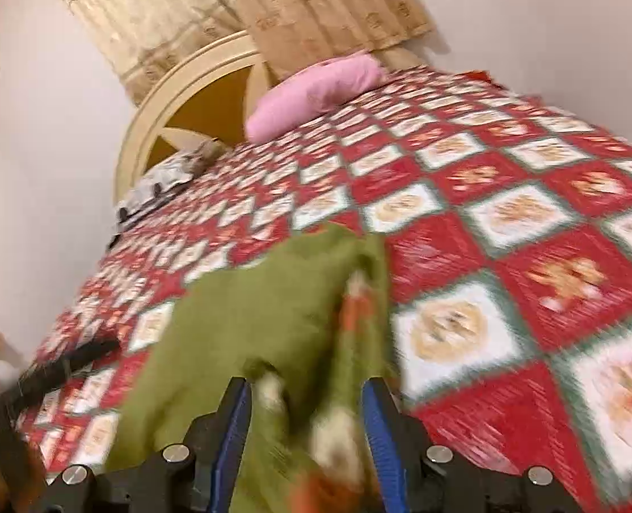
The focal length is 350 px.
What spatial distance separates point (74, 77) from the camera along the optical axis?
1.516 m

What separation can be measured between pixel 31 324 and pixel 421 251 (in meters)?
2.238

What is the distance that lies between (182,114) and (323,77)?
905 mm

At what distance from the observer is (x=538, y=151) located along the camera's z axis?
0.297 m

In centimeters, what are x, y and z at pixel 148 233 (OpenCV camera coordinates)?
(-54.6, -8.7, 105.3)

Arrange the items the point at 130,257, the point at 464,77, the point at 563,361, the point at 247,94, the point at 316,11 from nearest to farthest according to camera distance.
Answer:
1. the point at 563,361
2. the point at 464,77
3. the point at 130,257
4. the point at 316,11
5. the point at 247,94

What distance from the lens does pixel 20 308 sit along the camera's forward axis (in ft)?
4.952

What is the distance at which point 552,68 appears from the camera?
1291 mm

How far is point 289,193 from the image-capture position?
56.0 centimetres

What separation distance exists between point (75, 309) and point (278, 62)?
1377 mm

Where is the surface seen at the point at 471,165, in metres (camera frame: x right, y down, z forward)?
(0.164, -0.100, 0.337)

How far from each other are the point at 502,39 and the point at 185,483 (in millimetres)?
2087

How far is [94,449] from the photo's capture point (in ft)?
0.957

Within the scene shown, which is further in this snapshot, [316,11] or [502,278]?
[316,11]

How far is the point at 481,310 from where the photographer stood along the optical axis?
18.5cm

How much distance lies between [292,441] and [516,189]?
26.2cm

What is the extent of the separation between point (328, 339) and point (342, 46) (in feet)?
5.337

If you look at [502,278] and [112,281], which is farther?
[112,281]

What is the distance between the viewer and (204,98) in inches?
63.35

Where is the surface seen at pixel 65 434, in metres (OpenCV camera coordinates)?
(-0.361, 0.245, 0.353)

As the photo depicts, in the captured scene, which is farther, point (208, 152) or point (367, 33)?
point (208, 152)

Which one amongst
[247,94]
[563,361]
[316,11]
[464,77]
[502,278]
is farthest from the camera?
[247,94]

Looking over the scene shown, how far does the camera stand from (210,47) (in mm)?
1480
